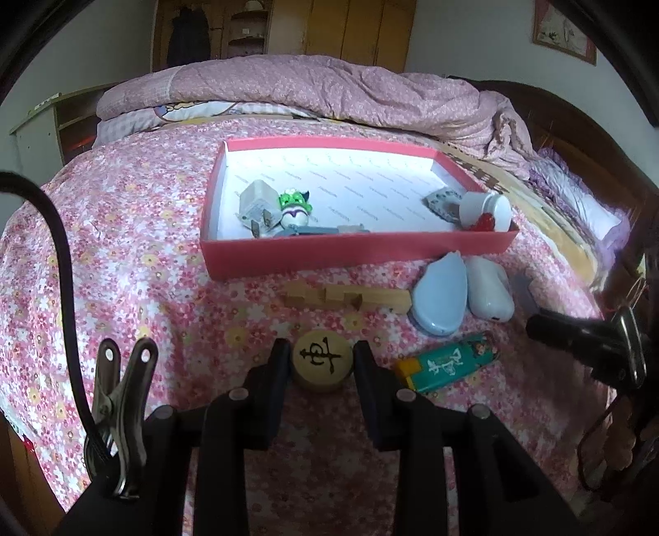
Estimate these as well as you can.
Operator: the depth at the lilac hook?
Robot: I can't answer that: there isn't a lilac hook in the photo.
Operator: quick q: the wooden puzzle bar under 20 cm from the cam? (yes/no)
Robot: Yes.
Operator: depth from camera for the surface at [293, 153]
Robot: That's 26.7 cm.
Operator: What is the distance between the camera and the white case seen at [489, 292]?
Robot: 16.4 cm, roughly.
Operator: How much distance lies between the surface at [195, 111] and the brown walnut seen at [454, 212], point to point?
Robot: I don't see a brown walnut.
